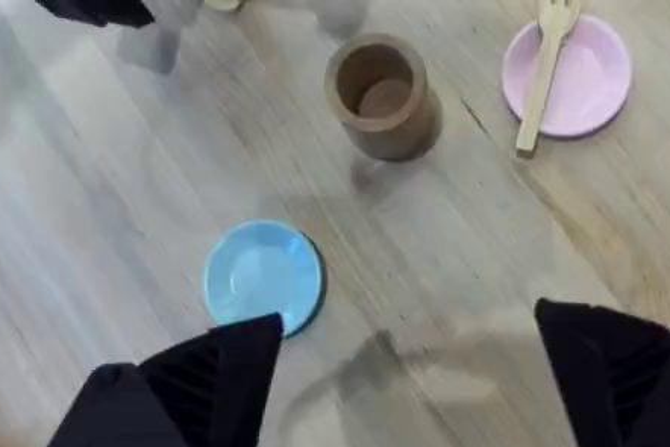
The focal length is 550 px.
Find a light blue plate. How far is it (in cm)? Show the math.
Location: (262, 273)
Edge pixels: (205, 265), (325, 286)
Apparent size = sqrt((325 - 205)^2 + (286 - 265)^2) = 122 px
True size ≈ 8.2 cm
Depth = focal length * true size / apparent size = 550 * 8.2 / 122 = 37.0 cm
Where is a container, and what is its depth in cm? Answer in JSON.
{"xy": [379, 93], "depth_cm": 36.4}
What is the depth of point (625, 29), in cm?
35.5
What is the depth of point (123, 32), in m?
0.395
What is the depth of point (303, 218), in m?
0.368
